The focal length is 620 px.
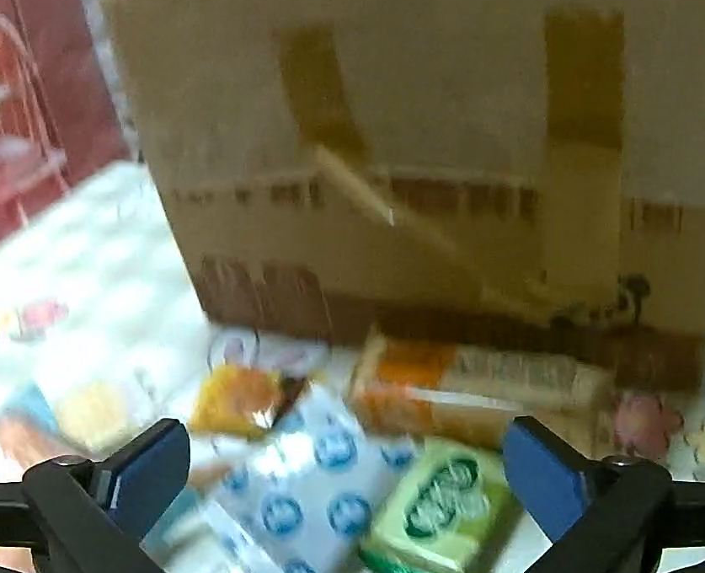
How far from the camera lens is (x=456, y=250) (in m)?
0.276

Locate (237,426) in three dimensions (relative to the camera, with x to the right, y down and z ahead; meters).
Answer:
(-0.057, 0.069, 0.304)

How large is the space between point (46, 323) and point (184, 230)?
6.70 inches

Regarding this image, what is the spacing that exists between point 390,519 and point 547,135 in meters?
0.157

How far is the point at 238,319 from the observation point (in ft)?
1.248

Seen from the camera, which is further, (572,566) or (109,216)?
(109,216)

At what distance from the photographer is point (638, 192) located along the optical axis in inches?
8.69

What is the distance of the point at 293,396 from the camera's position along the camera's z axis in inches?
12.20

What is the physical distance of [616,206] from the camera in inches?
8.98

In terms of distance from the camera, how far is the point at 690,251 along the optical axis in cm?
22.5

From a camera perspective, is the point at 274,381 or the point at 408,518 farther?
the point at 274,381

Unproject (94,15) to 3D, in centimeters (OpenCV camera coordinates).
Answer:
(-44.0, -46.3, 94.7)

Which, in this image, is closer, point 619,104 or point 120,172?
point 619,104

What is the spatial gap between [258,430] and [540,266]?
0.152m

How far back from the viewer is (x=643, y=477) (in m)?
0.086

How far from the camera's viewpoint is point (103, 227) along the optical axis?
0.565m

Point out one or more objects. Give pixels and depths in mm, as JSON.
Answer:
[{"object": "yellow-orange packet", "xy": [241, 399], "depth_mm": 313}, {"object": "green packet", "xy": [443, 505], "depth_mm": 230}, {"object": "orange bar pack", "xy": [460, 391], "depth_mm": 263}]

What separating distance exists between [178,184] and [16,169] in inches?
31.60
